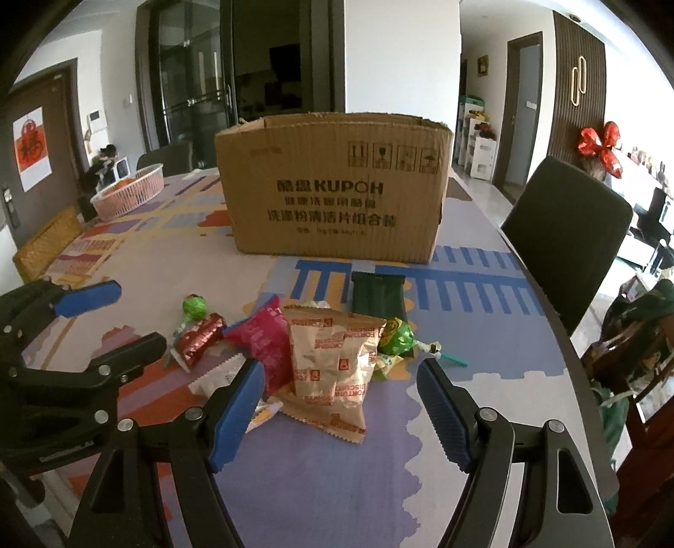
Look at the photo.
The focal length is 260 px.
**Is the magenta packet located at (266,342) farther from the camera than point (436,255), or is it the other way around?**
point (436,255)

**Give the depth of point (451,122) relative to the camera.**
about 107.5cm

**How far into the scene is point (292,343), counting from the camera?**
about 15.6cm

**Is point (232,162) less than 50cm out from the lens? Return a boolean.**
true

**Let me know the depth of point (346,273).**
about 27.3cm

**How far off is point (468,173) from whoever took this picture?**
about 305.3cm

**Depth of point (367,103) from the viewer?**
about 109.2cm

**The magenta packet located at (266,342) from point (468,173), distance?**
about 380.5cm

